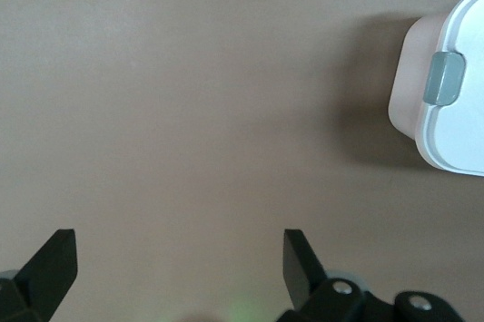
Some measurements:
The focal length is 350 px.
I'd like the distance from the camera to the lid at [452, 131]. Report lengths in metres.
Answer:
0.441 metres.
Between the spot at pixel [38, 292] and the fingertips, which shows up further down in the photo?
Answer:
The spot at pixel [38, 292].
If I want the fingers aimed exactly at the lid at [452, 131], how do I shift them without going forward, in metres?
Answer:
Right by 0.326 metres / up by 0.022 metres.
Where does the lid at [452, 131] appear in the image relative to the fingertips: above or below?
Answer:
Above.
